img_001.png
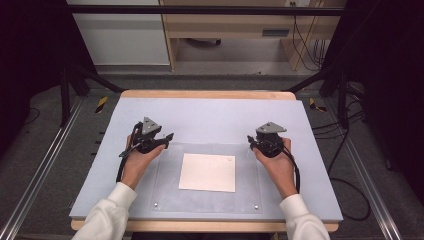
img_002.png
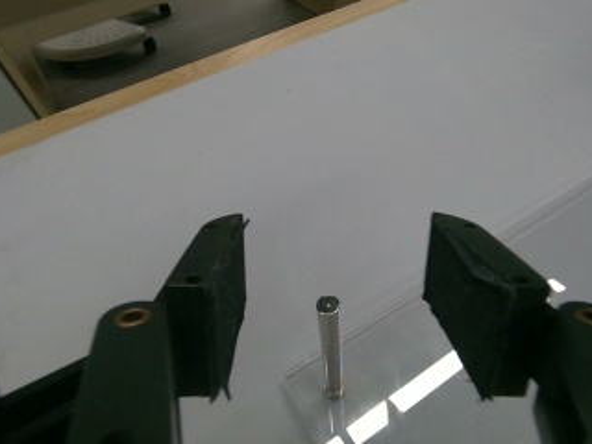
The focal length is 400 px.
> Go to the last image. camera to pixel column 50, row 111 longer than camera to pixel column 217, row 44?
No
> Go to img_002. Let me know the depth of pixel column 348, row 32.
13.2 inches
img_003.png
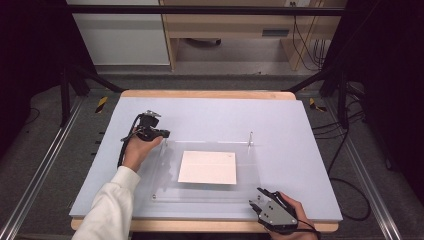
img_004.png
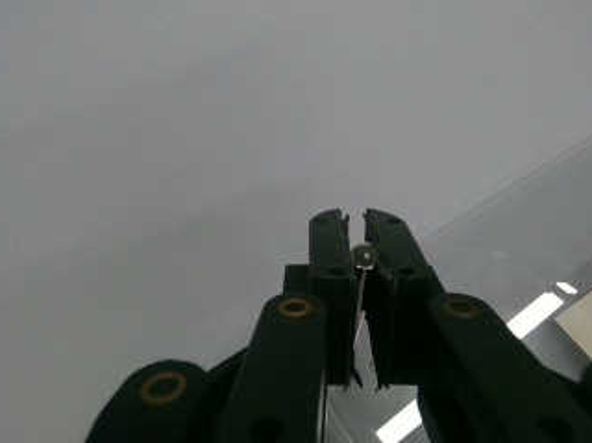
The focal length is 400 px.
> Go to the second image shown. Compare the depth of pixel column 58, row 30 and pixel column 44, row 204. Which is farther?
Pixel column 58, row 30
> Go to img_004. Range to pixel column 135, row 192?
6.0 inches
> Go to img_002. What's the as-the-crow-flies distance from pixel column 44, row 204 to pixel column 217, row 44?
60.8 inches
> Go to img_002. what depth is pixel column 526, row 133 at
9.3 inches
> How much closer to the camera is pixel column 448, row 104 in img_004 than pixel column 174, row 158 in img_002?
2.7 inches
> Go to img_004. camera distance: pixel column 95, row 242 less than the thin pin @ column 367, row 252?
No
